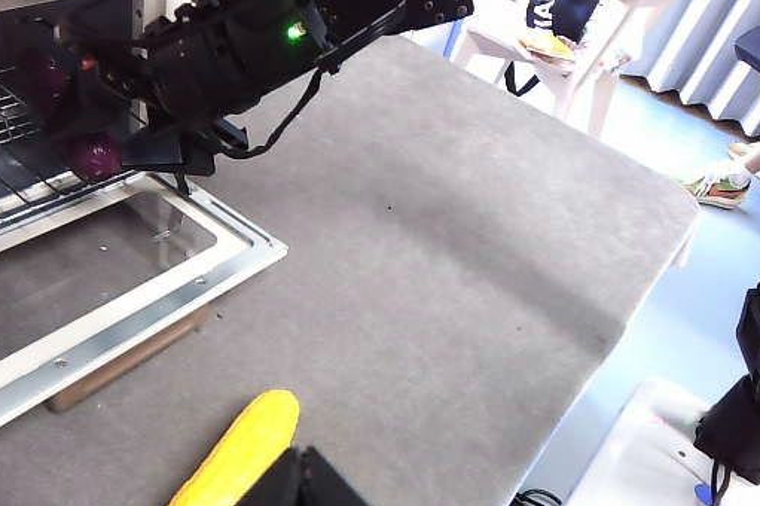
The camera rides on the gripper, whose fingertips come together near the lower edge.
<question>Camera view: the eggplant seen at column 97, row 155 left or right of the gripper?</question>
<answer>Left</answer>
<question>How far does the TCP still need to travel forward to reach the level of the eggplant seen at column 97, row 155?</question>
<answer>0.413 metres</answer>
